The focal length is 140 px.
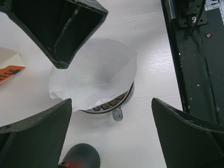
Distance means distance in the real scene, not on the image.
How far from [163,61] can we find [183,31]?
97 millimetres

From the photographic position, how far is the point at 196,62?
1.120 ft

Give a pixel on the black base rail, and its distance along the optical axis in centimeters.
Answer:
(196, 63), 34.1 centimeters

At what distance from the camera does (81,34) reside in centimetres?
12.7

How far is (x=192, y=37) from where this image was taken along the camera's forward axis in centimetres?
35.1

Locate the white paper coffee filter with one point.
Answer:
[94, 71]

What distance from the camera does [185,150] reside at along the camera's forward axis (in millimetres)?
80

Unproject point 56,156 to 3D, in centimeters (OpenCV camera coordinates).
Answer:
(-4.5, 5.8, 10.9)

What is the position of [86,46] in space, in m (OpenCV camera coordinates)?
(-0.042, -0.061, 0.216)

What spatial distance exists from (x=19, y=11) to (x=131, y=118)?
1.015 feet

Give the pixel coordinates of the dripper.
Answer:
(117,100)

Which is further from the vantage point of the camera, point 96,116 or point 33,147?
point 96,116

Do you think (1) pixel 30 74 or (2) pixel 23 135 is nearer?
(2) pixel 23 135

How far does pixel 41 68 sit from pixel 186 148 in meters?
0.42

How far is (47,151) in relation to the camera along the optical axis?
9.4 centimetres

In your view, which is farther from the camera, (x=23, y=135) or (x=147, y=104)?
(x=147, y=104)

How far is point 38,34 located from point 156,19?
0.35 m

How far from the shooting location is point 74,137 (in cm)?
35.9

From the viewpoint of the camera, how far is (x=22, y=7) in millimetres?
91

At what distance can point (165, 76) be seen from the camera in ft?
1.15
